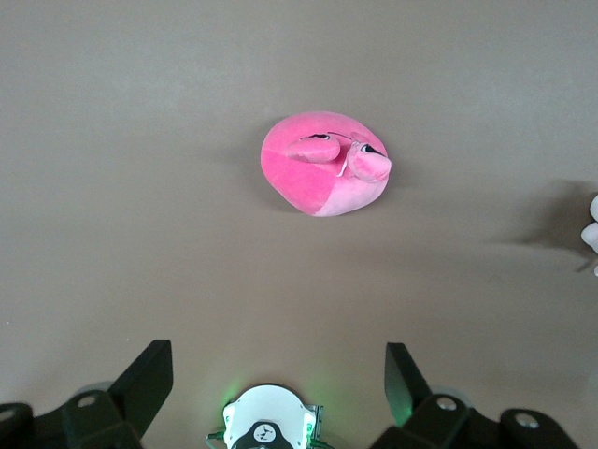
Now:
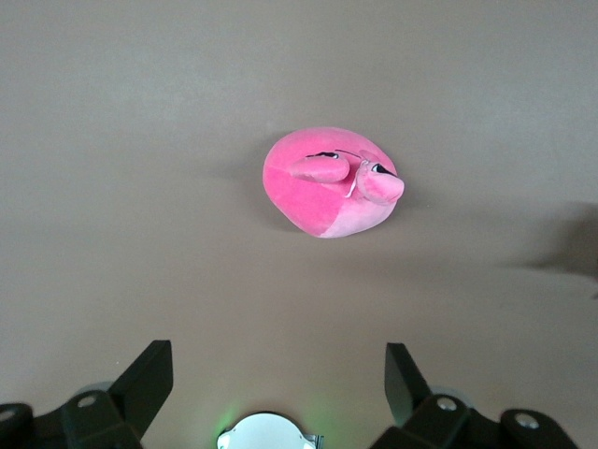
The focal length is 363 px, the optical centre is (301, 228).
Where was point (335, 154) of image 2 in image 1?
[327, 136]
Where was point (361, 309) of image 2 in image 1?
[356, 285]
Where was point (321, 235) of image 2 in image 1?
[316, 213]
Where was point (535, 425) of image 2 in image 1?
on the gripper
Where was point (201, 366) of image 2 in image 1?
[206, 341]
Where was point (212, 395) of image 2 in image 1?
[217, 369]
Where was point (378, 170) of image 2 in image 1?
[367, 150]
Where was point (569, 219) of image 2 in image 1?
[553, 196]
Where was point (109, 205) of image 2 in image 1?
[116, 190]
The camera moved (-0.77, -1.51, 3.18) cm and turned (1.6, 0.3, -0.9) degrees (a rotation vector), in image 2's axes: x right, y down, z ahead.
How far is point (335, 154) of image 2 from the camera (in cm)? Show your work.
Same point in image 1: (327, 136)
Lens distortion: small
With the camera's turn undone = (327, 136) rotated by (-1.6, -0.3, 0.9) degrees = (326, 147)
Disparity in x = 326 - 335 = -9 px, too small to triangulate
Depth by eye ≈ 39.0 cm
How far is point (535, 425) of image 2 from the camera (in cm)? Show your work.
Same point in image 1: it moves with the camera, so can't triangulate
Depth by eye ≈ 9.3 cm
